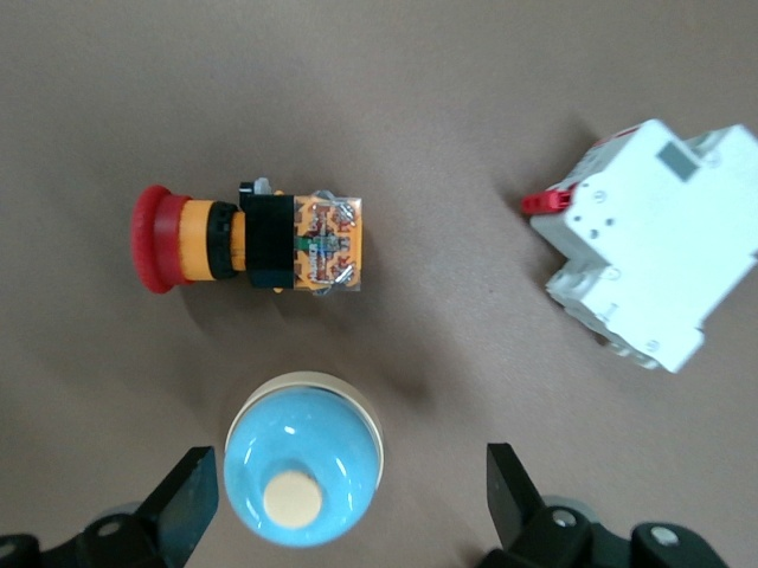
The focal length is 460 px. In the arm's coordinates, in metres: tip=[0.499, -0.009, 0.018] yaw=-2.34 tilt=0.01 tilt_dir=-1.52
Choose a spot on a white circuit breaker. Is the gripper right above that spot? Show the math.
White circuit breaker: at (651, 219)
Spot straight below the gripper: (351, 452)
Offset right in the image ≈ 0.102 m
Offset up in the image ≈ 0.082 m
Image right, in the arm's axes = (cos(yaw), sin(yaw)) = (cos(-2.34), sin(-2.34)) = (-0.696, -0.718)
Image up, in the arm's axes = (-sin(yaw), cos(yaw)) = (0.718, -0.696)
Move = offset right * image right + offset up * image up = 0.102 * (-0.696, -0.718) + 0.082 * (0.718, -0.696) = (-0.012, -0.130) m
New position = tip + move = (0.499, -0.009) + (-0.012, -0.130) = (0.487, -0.139) m
Length of the move = sqrt((-0.012)^2 + (-0.130)^2) = 0.131 m
Lined up (within 0.02 m)? 0.131 >= 0.02, so no
